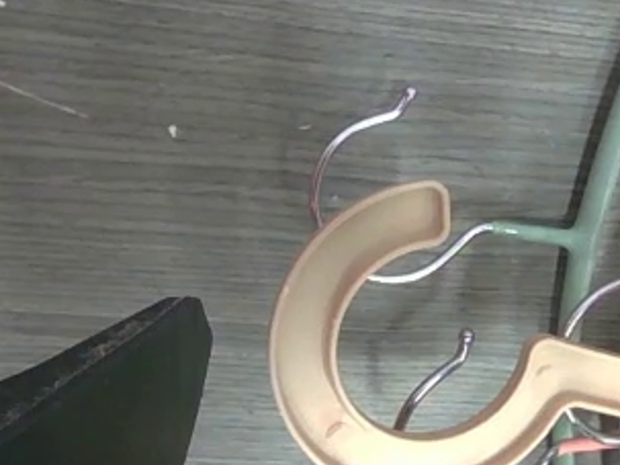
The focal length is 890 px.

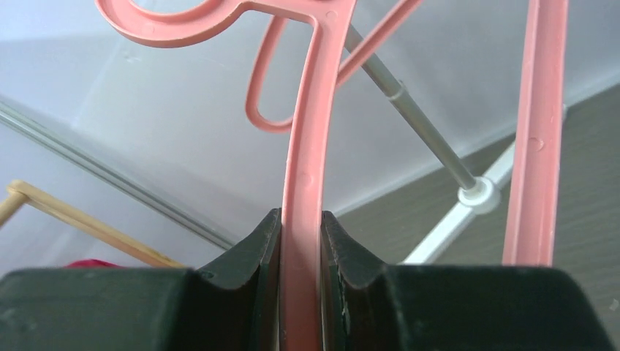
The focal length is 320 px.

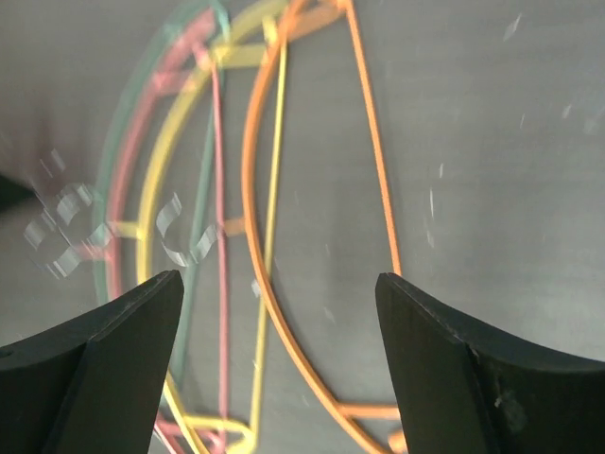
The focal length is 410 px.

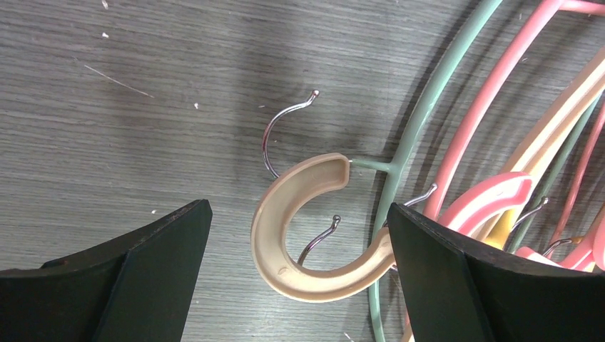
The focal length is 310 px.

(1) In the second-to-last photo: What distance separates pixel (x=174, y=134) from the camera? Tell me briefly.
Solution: About 37.8 cm.
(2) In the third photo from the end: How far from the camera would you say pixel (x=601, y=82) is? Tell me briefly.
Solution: The depth is 48.3 cm.
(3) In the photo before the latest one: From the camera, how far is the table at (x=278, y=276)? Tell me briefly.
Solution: Looks like 33.3 cm.
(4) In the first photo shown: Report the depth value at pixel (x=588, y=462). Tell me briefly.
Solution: It's 27.7 cm away.
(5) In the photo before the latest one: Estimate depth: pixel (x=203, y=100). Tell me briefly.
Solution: About 37.1 cm.
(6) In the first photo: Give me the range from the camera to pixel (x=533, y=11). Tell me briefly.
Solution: 25.5 cm or so.
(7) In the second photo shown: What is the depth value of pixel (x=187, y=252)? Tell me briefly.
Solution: Its depth is about 90.2 cm.
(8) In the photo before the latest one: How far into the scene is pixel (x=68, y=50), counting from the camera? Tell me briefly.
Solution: Estimated at 43.3 cm.
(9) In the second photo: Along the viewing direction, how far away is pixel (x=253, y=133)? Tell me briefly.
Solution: Estimated at 67.9 cm.
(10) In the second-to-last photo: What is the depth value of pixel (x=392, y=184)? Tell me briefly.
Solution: Roughly 31.0 cm.
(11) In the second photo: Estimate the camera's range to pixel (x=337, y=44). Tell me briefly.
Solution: The depth is 14.2 cm.
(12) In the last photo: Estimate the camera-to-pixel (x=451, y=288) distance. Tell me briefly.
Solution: 8.7 cm.
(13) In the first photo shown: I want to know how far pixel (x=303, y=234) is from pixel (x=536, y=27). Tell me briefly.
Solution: It's about 9.2 cm.
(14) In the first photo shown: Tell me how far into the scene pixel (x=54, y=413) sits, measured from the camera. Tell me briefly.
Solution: Somewhere near 10.3 cm.
